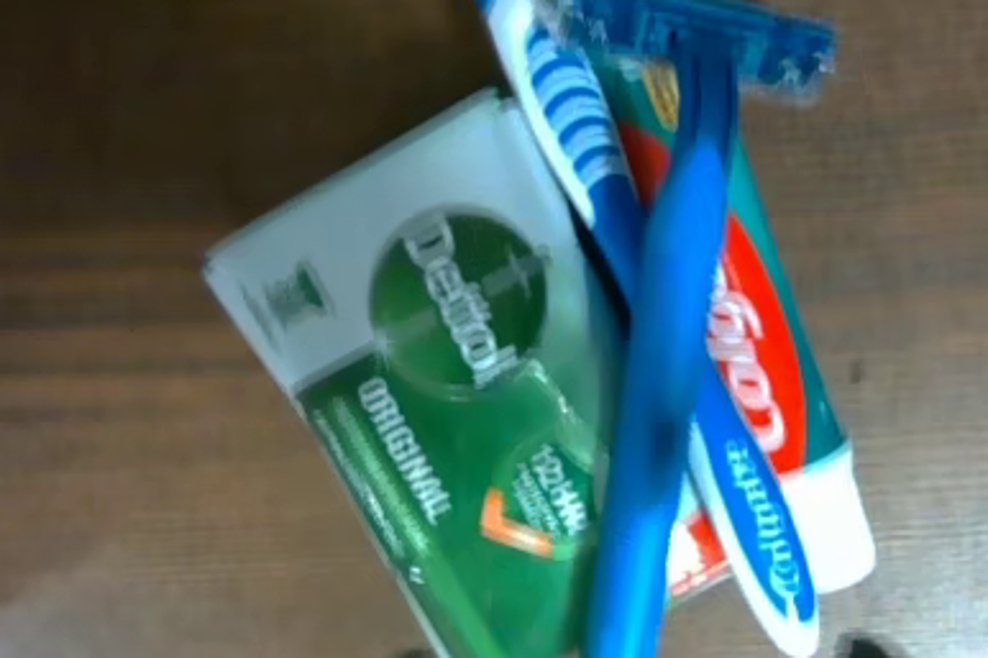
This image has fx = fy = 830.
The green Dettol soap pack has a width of 4.9 centimetres.
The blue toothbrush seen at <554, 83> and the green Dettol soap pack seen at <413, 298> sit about 3.8 centimetres from each other.
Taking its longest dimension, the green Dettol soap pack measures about 7.1 centimetres.
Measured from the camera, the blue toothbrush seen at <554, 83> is 12.3 centimetres away.
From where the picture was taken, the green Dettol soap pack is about 12.4 centimetres away.
